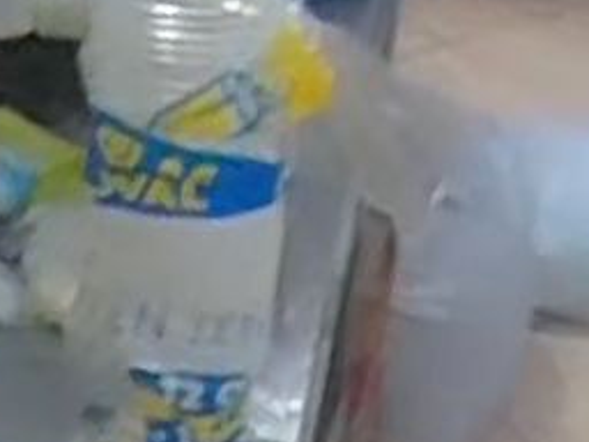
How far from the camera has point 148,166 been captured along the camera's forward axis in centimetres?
81.2

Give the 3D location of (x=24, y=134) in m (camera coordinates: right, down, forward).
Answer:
(-0.187, -0.060, 1.207)

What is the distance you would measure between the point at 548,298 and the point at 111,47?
189.3cm

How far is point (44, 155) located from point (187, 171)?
0.406 meters

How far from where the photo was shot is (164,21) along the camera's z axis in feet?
2.591

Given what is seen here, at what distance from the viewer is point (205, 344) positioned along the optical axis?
85.4cm

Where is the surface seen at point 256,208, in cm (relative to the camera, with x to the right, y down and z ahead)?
(-1.8, -0.6, 85.1)

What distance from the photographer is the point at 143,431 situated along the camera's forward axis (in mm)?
890

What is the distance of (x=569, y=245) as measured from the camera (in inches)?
104.10

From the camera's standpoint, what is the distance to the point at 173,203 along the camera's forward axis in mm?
825

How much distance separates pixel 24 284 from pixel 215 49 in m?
0.362

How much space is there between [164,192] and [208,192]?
2.1 centimetres

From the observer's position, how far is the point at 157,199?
32.43 inches

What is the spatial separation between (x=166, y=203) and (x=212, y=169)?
0.094 feet

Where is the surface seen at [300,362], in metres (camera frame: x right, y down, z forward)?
(0.003, 0.083, 1.046)

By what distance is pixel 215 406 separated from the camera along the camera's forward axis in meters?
0.878

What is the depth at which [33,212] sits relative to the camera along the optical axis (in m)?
1.125

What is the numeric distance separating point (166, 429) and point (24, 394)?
0.201 m
